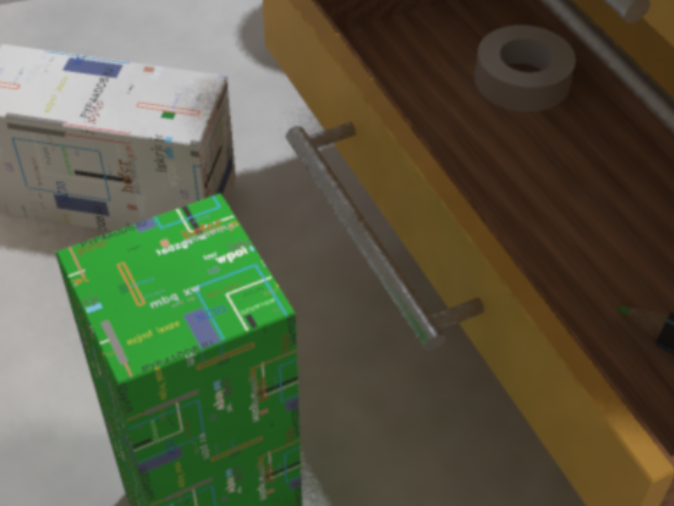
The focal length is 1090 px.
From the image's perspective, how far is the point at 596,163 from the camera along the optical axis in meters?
0.621

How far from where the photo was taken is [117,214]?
0.704 meters

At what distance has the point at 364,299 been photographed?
2.243 ft

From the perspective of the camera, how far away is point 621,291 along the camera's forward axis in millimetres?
559

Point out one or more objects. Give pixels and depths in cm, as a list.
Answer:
- box (97, 137): 65.4 cm

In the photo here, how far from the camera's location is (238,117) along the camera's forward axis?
0.793m

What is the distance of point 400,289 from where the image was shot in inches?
20.25
